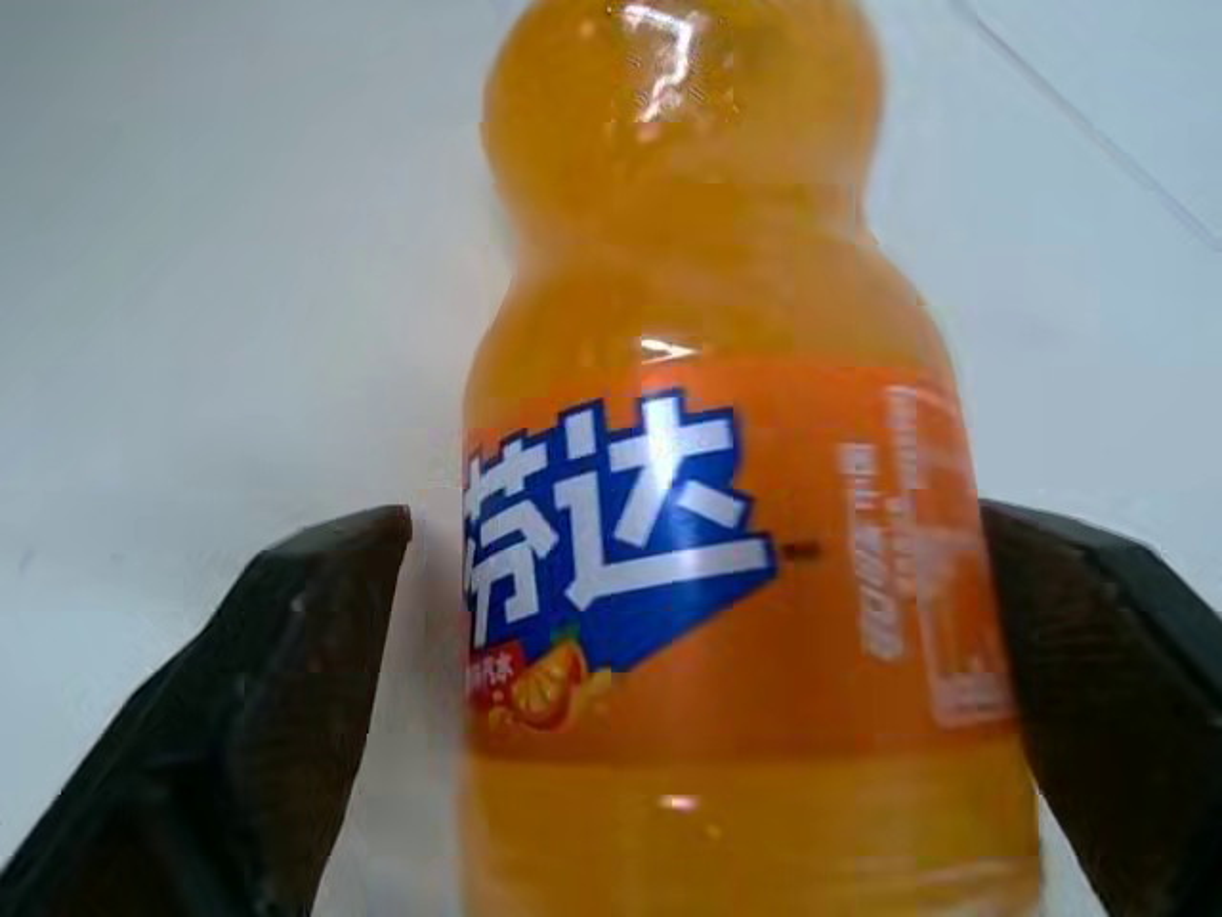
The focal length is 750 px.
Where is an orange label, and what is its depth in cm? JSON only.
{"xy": [728, 562], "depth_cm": 6.8}
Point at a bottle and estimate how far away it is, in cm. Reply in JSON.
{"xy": [753, 421], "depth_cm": 7.0}
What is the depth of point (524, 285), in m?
0.090
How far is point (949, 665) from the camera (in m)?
0.074
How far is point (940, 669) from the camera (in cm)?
7.5
